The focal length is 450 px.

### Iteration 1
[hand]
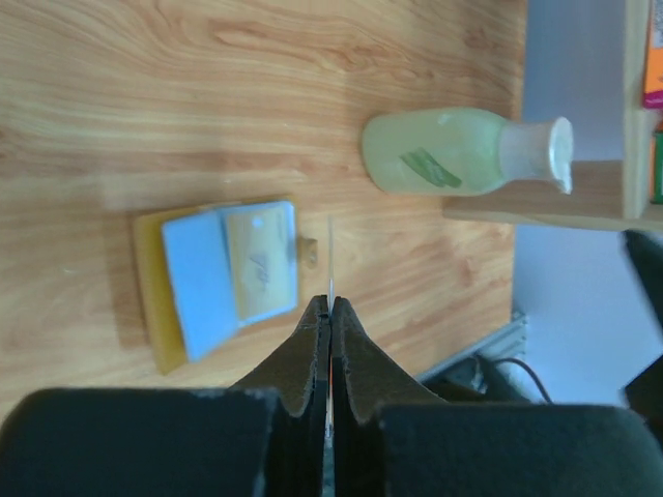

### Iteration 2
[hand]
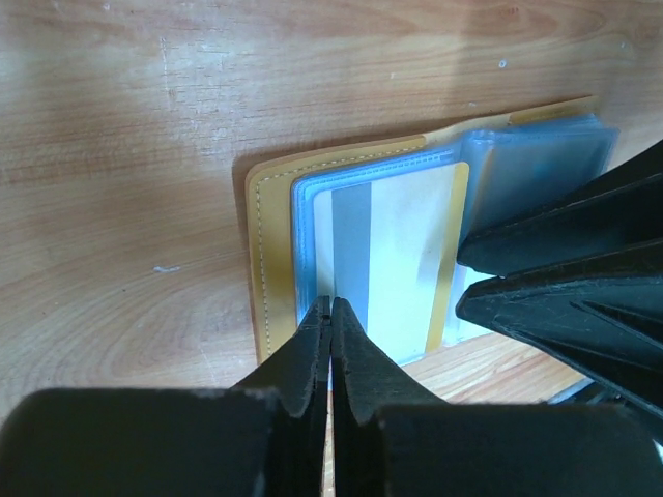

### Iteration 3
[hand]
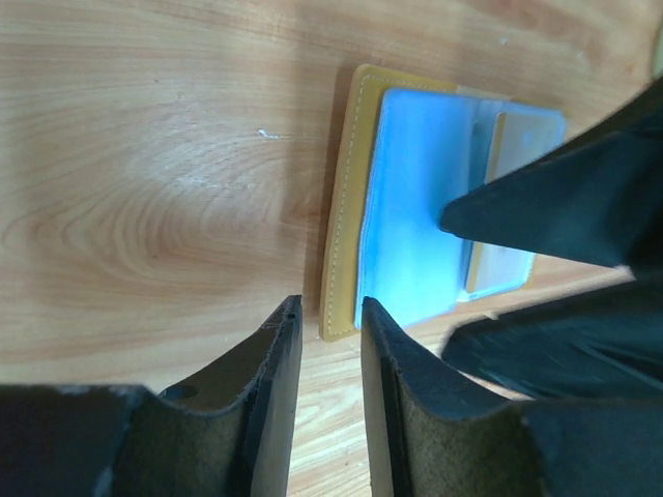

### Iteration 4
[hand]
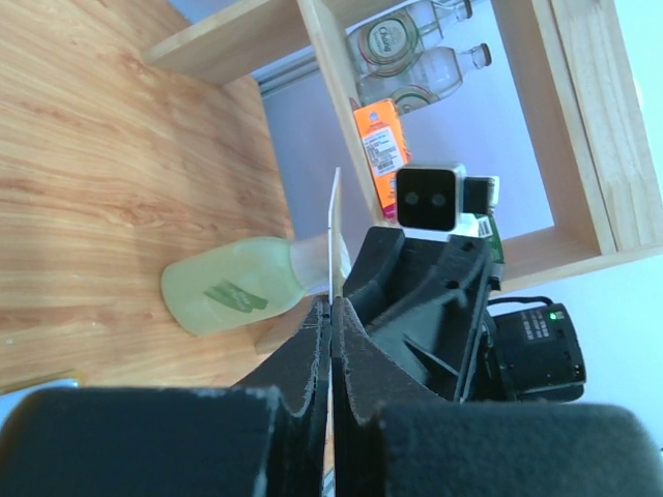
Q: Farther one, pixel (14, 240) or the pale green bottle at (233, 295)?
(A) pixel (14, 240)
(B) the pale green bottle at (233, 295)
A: B
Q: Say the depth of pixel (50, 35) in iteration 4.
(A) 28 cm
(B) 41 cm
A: B
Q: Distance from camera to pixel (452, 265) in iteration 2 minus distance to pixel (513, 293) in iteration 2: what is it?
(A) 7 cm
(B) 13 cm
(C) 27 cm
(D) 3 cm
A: D
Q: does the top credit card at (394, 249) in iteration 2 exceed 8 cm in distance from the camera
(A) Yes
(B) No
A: A
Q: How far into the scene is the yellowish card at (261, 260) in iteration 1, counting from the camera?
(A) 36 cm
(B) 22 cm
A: A
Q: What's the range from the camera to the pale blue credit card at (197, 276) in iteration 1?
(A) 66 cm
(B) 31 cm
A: B
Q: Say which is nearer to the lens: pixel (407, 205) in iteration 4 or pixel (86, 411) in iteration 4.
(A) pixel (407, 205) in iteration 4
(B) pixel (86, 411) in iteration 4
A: B
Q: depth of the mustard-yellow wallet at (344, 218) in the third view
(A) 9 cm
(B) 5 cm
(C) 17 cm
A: C
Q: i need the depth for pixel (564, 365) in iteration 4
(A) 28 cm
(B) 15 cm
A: A
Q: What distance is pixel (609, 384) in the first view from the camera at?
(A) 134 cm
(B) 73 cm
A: B
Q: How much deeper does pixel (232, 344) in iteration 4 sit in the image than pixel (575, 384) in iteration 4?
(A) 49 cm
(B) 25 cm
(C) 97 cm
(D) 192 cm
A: B
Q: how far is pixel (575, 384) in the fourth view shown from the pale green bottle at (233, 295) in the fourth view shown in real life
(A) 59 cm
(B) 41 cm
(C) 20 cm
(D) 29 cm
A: D
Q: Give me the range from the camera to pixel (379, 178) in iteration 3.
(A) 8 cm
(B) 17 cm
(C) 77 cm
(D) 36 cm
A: B
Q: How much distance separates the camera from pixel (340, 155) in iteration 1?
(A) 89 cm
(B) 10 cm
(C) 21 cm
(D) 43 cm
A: D
